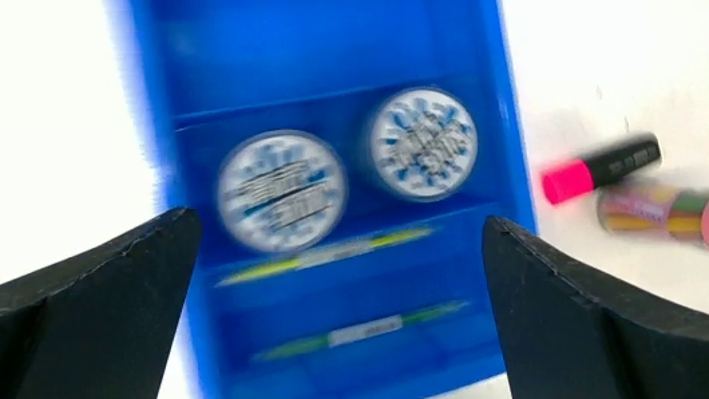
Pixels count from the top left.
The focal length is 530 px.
Guess how far the round printed-lid tub at pixel <282, 181> is from the lens. No need to be exact. Tell me briefly.
=> 27 cm.
how much to nudge the hand left or right for the round printed-lid tub at pixel <282, 181>
No need to be exact. Tell me briefly.
=> For the round printed-lid tub at pixel <282, 181>: 3 cm left.
